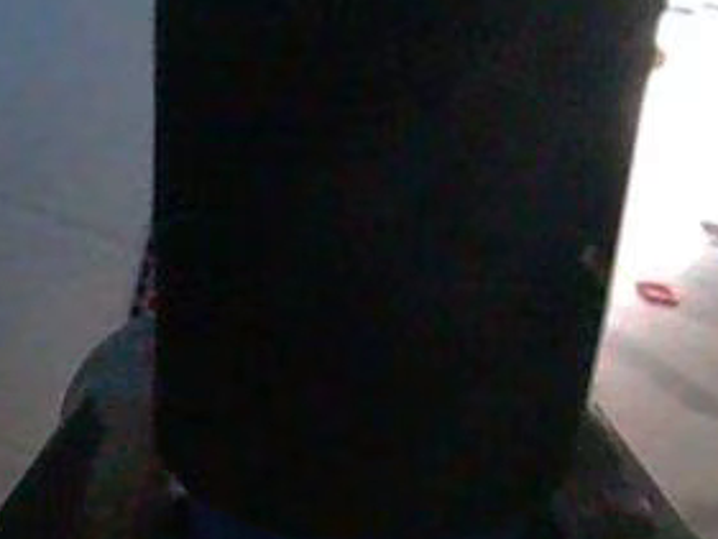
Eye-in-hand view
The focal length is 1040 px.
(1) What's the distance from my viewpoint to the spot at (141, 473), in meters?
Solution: I'd say 0.063 m.
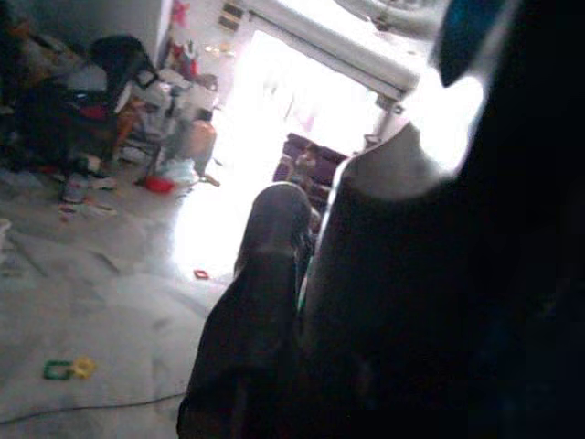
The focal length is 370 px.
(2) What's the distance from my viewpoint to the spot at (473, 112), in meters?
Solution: I'd say 0.073 m.
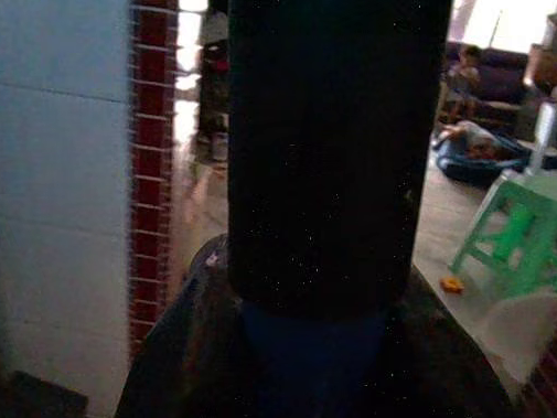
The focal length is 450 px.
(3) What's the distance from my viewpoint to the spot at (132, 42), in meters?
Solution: I'd say 0.600 m.
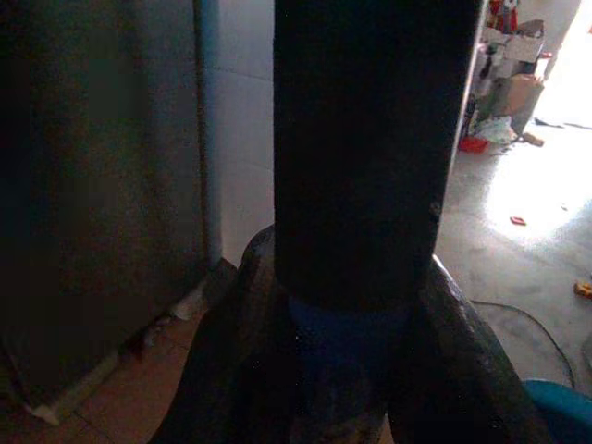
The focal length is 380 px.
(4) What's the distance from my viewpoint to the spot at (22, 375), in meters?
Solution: I'd say 0.742 m.
